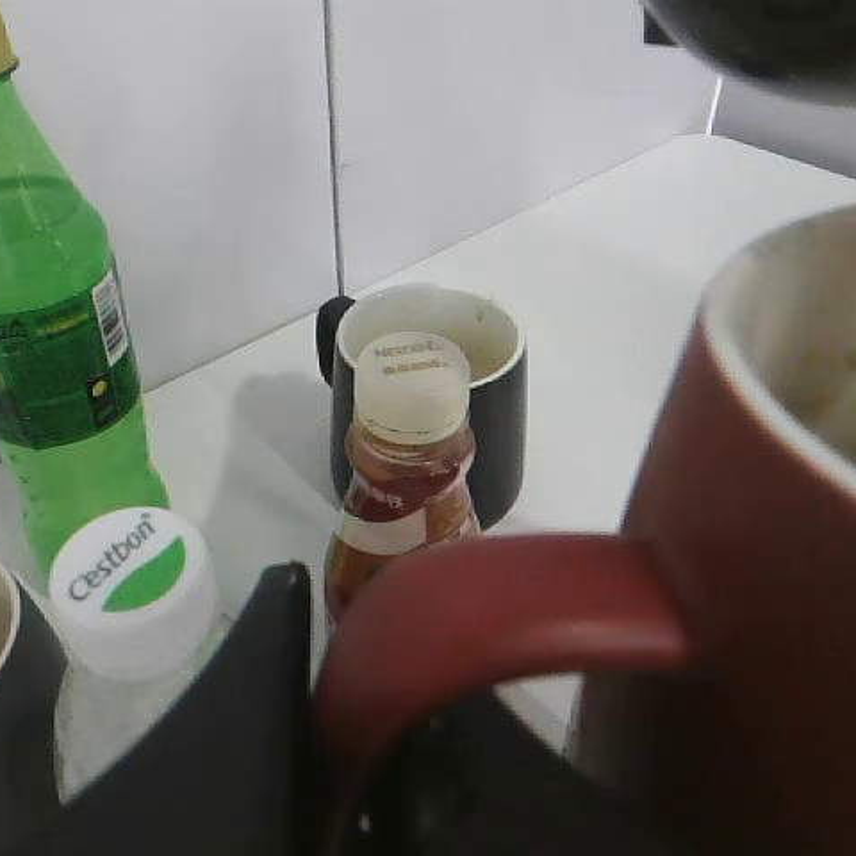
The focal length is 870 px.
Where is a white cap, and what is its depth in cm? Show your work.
Position in the image: (131, 623)
Opposite edges: (107, 514), (161, 674)
Span in the image = sqrt((161 - 107)^2 + (674 - 514)^2) = 169 px
Real span: about 3.5 cm
Distance = focal length * real span / span in the image = 870 * 3.5 / 169 = 18.0 cm
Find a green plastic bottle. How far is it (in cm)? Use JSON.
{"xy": [29, 341], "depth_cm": 29.0}
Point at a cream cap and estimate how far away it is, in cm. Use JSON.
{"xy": [412, 393], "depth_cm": 23.5}
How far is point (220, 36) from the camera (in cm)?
41.3
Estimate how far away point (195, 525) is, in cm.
41.1
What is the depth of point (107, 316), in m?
0.306
